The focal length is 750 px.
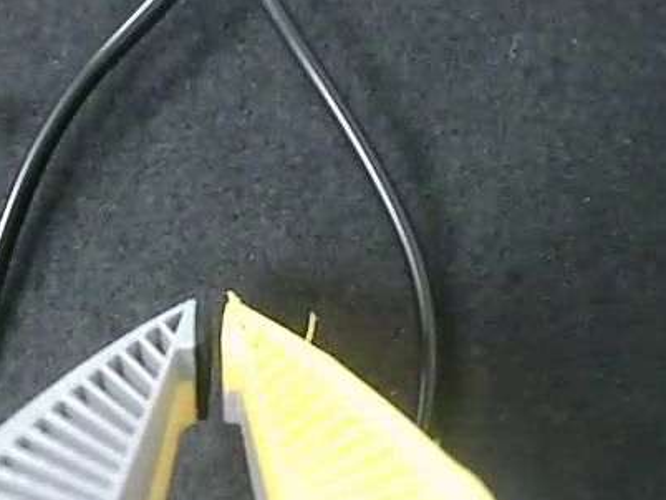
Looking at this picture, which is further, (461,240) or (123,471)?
(461,240)

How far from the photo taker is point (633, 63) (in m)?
0.136

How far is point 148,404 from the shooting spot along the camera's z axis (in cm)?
9.9

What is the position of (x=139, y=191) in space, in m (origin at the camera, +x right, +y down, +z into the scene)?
(-0.036, -0.011, 0.137)

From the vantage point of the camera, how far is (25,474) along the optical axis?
0.279 feet

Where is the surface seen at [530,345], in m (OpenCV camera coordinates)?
(0.033, 0.016, 0.136)

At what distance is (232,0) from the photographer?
0.451ft

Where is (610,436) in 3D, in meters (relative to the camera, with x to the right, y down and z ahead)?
(0.046, 0.031, 0.135)

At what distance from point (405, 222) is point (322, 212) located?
0.58 inches

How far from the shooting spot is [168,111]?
0.137 metres

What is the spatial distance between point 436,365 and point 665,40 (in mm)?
68

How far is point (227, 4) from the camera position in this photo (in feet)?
0.451

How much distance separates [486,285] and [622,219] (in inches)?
1.00

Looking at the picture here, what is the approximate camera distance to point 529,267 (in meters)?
0.136

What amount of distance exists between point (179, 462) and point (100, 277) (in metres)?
0.037

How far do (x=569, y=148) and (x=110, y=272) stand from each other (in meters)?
0.085

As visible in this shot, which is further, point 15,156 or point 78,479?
point 15,156

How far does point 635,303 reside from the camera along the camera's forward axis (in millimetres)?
136

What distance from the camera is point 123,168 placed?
13.7 cm

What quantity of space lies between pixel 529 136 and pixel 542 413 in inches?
1.87

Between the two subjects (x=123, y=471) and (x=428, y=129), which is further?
(x=428, y=129)
